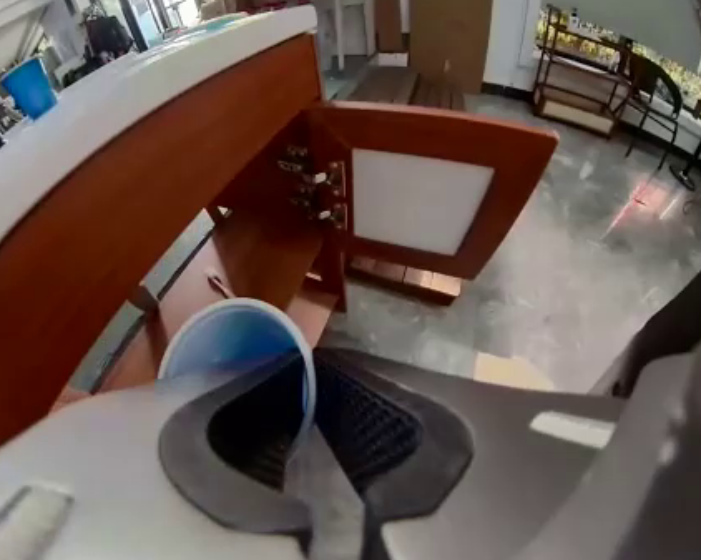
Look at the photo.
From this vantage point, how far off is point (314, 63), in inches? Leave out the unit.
8.3
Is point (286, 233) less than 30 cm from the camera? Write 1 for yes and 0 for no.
0
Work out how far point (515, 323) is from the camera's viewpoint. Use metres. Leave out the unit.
0.792
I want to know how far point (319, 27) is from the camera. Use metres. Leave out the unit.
1.125
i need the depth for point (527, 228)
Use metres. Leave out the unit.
0.972
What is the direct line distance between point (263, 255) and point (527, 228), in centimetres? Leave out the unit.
107.2
